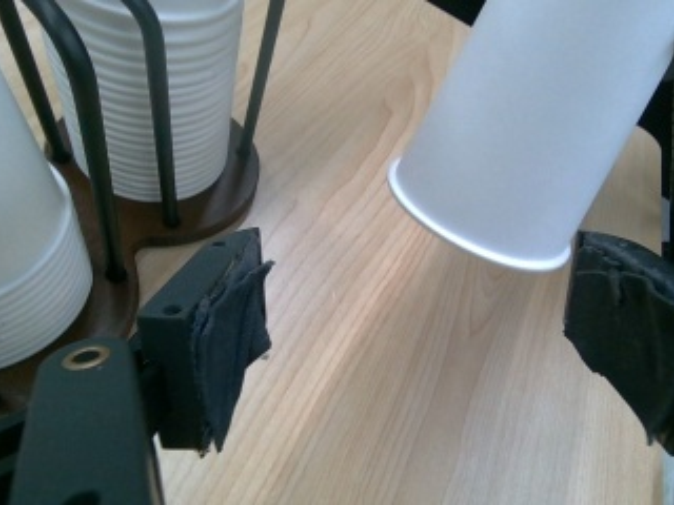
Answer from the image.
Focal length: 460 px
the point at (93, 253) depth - 0.212 m
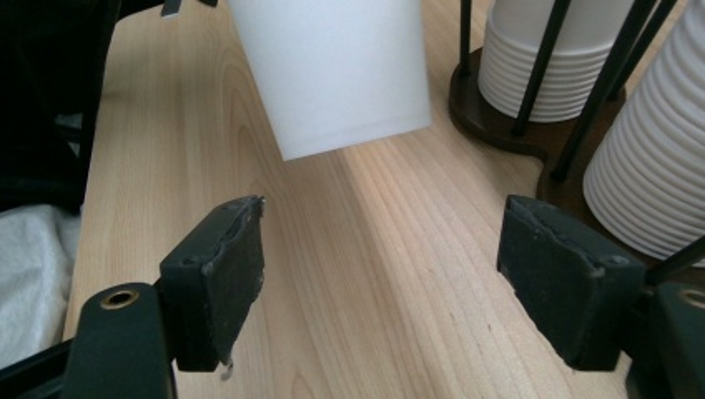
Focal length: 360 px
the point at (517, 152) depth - 0.221 m
